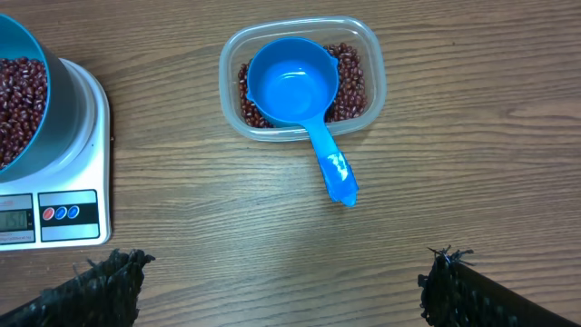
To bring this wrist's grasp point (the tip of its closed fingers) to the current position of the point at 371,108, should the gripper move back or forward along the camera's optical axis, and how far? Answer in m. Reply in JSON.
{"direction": "forward", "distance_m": 0.184}

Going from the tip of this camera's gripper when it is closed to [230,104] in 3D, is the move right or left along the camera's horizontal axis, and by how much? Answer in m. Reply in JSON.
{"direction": "left", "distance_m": 0.056}

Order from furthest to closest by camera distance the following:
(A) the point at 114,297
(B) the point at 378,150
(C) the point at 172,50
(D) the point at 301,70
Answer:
(C) the point at 172,50
(B) the point at 378,150
(D) the point at 301,70
(A) the point at 114,297

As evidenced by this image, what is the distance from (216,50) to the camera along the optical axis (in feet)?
1.213

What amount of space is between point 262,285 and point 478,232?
253 millimetres

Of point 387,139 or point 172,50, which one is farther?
point 172,50

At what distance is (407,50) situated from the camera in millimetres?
362

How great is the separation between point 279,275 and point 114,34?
0.364 meters

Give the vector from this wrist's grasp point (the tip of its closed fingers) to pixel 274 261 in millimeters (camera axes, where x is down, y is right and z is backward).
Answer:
(78, -15, -240)

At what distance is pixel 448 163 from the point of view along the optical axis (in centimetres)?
34.3

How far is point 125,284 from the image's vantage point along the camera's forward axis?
8.5 centimetres

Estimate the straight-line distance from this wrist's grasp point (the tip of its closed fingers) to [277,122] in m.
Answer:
0.200

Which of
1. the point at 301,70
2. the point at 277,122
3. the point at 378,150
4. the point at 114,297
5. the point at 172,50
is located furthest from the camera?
the point at 172,50

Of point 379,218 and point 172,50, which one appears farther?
point 172,50

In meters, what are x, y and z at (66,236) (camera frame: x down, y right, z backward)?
(0.084, -0.250, -0.329)

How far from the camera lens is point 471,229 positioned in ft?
1.090

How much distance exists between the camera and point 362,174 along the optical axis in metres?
0.344

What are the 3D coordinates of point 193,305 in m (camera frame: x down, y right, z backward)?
(0.163, -0.106, -0.331)

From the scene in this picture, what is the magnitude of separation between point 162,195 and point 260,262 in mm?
141

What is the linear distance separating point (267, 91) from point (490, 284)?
280mm

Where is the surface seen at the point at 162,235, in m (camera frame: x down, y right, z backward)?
(0.086, -0.147, -0.342)

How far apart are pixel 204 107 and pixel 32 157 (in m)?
0.173

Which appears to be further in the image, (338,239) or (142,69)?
(142,69)

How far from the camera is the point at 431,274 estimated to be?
0.095 meters

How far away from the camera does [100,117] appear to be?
1.106 ft

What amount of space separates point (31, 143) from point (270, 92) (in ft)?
0.728

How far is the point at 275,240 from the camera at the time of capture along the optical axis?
33.7 cm
